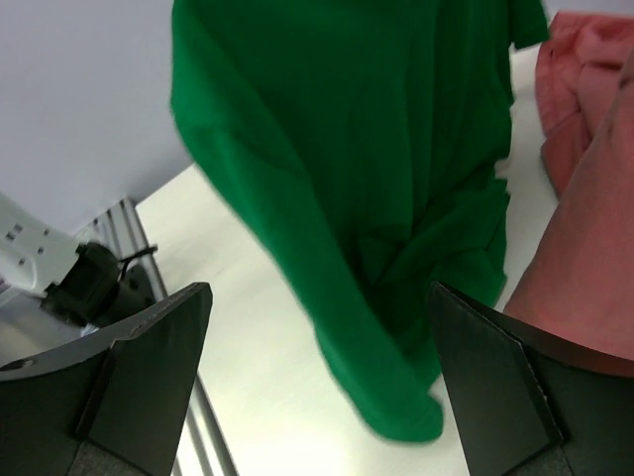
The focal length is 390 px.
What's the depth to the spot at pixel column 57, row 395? Close to 2.6 in.
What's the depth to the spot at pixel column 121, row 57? Close to 23.8 in.
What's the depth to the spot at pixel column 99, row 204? Close to 28.4 in.
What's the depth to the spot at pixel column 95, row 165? Close to 26.7 in.
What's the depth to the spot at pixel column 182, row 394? Close to 4.8 in.
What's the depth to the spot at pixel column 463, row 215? Close to 15.3 in.
